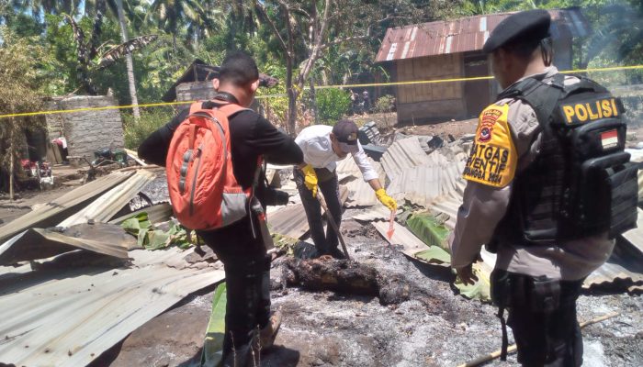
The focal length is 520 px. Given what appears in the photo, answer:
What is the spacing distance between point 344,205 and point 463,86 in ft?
39.0

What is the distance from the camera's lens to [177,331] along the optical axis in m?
3.51

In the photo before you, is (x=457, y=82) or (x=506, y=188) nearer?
(x=506, y=188)

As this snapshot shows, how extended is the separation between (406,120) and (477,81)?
2.84m

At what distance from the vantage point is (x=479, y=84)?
1811 cm

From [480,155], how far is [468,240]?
325mm

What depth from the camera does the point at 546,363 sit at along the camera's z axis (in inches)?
74.6

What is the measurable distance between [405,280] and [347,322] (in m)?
0.72

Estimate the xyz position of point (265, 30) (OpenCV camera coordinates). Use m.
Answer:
(-3.31, -8.97, 30.38)

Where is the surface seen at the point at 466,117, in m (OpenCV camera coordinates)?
(4.86, -2.20, 17.39)

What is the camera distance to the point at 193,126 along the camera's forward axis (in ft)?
7.80

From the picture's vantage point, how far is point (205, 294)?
13.5 feet

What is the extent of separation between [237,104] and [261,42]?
1311 inches

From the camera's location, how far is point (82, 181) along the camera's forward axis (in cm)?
1373

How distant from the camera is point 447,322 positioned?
3.57 meters

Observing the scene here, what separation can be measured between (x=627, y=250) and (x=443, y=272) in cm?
143

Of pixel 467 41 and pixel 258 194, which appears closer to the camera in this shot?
pixel 258 194

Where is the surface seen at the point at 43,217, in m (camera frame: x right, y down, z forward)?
(-2.79, 0.35, 5.21)

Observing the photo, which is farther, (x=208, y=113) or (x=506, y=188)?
(x=208, y=113)

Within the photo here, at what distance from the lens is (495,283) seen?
76.5 inches

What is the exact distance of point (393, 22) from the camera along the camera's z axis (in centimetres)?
1475

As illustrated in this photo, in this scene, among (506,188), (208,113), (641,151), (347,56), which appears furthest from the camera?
(347,56)

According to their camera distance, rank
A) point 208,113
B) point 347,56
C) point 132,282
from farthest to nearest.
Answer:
point 347,56 > point 132,282 > point 208,113
